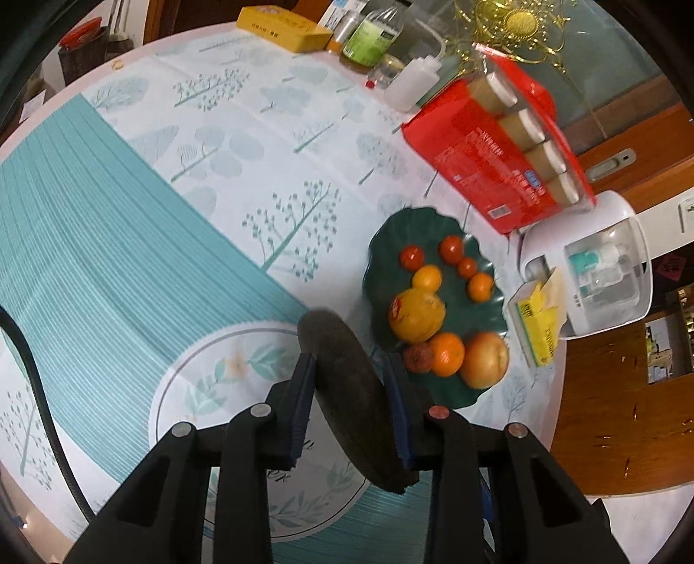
Can you tell me whether point (430,388) or point (186,394) is closer to the camera?
Looking at point (430,388) and point (186,394), what sits nearer the lens is point (186,394).
which is deeper point (319,491) or point (225,108)
Of point (319,491) and point (225,108), the more remote from the camera is point (225,108).
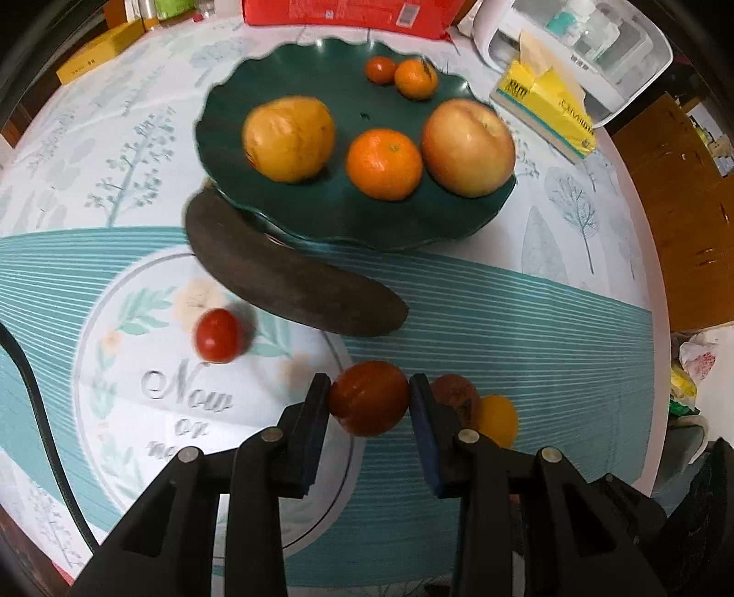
Can you tell me whether point (527,353) or point (158,379) is closer to the camera?
Looking at point (527,353) and point (158,379), what sits nearer the lens is point (158,379).
which is deeper point (483,393) or point (208,208)
Of point (483,393) and point (208,208), the more remote from the camera is point (483,393).
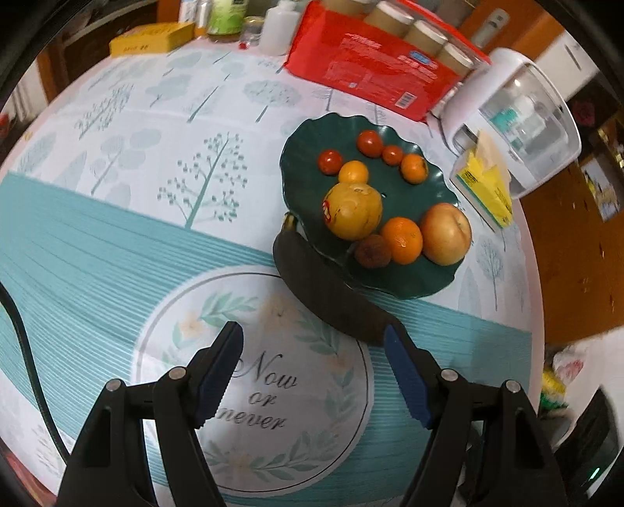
Can you tell me whether point (247,387) or point (185,119) is closer to the camera?
Looking at point (247,387) and point (185,119), what sits nearer the lens is point (247,387).
which is deeper point (415,404) or point (206,206)
Of point (415,404) and point (206,206), the more remote from the camera is point (206,206).
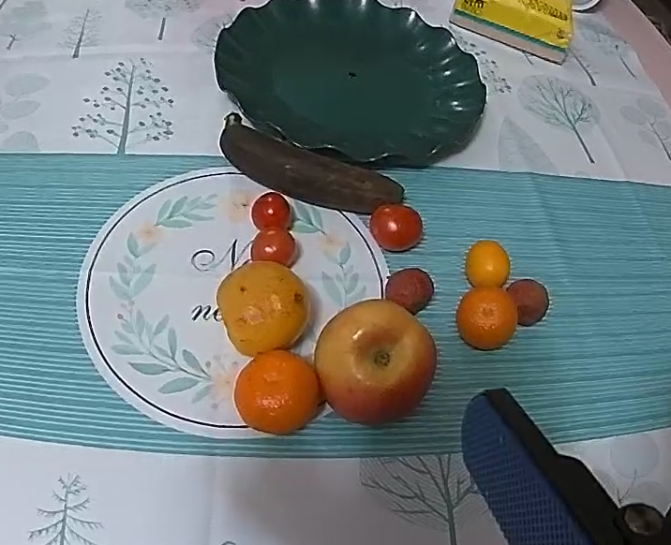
Can you tell me whether point (93,491) or point (68,242) is closer to the camera?
Looking at point (93,491) and point (68,242), what sits nearer the lens is point (93,491).
which is deeper point (171,400) or point (357,194)
Of point (171,400) and point (357,194), the more remote from the camera is point (357,194).
